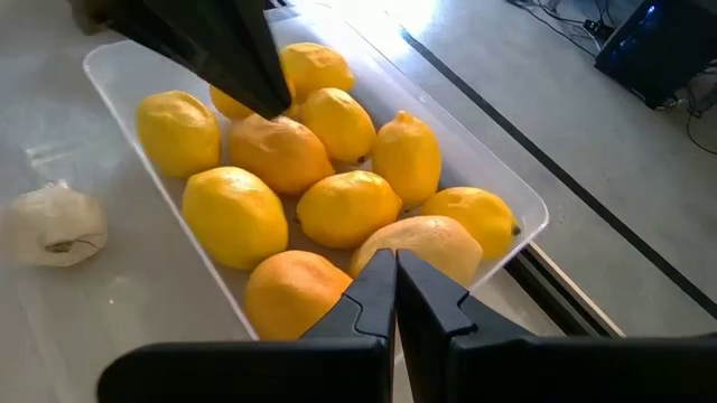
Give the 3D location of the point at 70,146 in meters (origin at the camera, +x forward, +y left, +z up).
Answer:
(0.259, 0.213, 0.041)

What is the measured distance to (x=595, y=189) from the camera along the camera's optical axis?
1.64 meters

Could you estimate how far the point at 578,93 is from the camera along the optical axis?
207.4 cm

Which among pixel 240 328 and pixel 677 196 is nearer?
pixel 240 328

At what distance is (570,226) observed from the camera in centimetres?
149.2

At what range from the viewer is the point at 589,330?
0.25 meters

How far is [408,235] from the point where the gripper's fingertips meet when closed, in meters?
0.10

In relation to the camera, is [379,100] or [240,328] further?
[379,100]

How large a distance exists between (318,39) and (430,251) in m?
0.22

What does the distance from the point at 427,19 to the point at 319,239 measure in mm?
2328

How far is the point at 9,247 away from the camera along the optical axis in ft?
0.61

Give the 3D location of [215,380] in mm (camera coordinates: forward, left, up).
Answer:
(35, 14, -17)

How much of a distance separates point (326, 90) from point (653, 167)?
84.93 inches

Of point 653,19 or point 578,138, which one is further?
point 653,19

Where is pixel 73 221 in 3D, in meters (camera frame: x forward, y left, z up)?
(0.199, 0.162, -0.010)

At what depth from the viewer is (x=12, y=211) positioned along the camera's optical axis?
0.622 feet

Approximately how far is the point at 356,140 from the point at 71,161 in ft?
0.66

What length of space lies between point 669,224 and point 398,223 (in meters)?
1.94

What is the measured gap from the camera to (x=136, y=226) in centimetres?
23.6

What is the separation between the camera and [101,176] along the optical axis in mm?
251

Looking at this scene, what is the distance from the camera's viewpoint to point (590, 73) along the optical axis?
7.296 ft

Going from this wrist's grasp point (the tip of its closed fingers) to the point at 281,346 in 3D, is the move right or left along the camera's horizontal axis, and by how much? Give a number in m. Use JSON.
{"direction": "left", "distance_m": 0.019}

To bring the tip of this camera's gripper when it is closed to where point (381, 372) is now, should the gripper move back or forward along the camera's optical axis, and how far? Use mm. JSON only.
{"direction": "back", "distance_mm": 74}

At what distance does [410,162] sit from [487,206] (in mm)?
59

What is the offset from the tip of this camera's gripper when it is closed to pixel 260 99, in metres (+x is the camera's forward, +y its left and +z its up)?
(0.044, 0.055, 0.062)

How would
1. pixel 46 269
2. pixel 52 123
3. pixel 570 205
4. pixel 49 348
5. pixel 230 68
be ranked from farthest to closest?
pixel 570 205
pixel 52 123
pixel 46 269
pixel 49 348
pixel 230 68

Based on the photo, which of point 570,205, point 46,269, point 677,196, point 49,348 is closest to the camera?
point 49,348
